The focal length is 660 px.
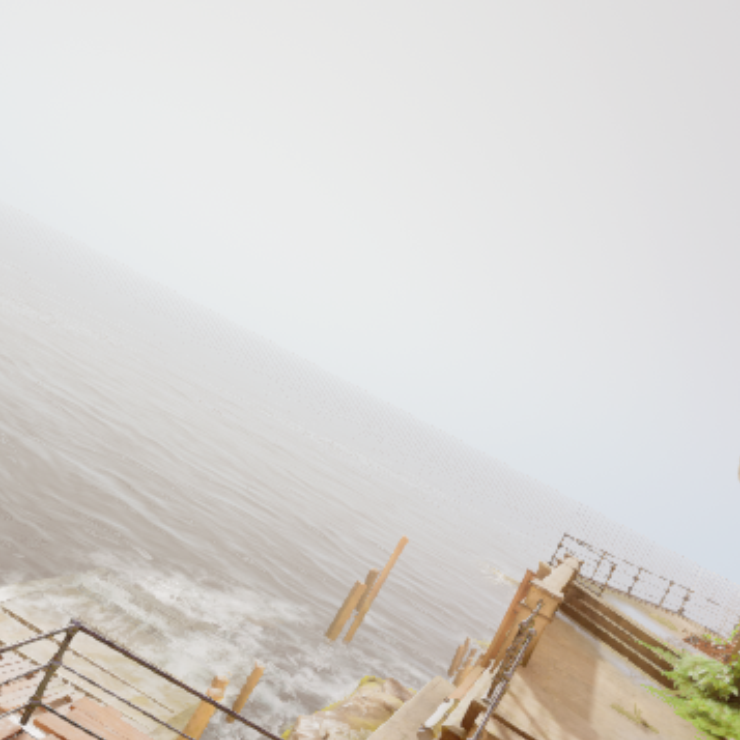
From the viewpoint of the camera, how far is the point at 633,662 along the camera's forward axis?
13.7m

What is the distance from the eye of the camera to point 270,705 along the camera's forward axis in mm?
22408

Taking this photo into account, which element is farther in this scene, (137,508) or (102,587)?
(137,508)

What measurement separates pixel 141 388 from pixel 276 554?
38942 millimetres

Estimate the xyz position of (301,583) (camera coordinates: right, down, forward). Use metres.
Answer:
(-3.46, 11.64, 35.88)

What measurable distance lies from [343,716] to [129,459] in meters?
29.2

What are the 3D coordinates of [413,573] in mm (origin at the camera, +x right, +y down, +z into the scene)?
(3582, 15721, 49953)

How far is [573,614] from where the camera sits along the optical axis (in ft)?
50.4

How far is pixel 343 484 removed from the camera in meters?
75.1

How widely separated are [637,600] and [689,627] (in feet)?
6.90

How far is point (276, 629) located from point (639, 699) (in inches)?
764

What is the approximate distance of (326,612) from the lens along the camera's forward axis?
109 feet

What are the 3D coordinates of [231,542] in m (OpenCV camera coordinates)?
(-7.36, 9.62, 37.23)

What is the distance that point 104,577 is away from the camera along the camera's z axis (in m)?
24.4

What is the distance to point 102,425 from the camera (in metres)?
49.0

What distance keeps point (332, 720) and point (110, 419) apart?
38584 millimetres

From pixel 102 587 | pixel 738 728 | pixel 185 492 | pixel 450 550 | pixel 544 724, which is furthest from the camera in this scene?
pixel 450 550

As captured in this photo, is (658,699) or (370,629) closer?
(658,699)

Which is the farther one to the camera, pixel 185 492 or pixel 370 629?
pixel 185 492

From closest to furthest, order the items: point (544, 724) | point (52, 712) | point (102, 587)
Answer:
1. point (52, 712)
2. point (544, 724)
3. point (102, 587)

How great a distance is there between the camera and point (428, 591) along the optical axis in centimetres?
4659

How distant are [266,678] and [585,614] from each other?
13406mm

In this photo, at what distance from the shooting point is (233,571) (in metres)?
33.1
